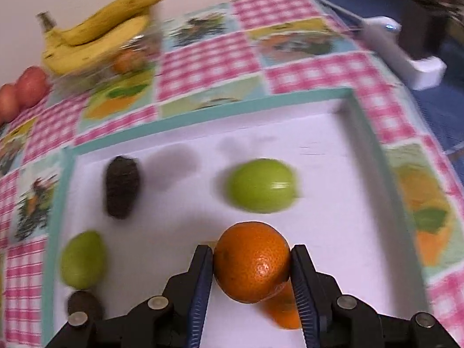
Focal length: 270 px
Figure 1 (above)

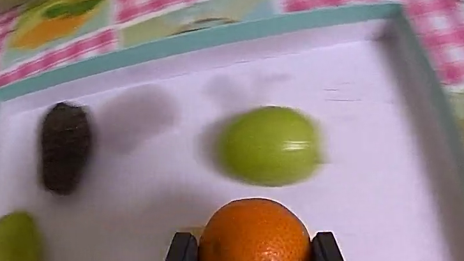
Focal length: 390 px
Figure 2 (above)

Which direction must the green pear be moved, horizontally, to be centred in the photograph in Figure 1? Right.
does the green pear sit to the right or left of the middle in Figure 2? Left.
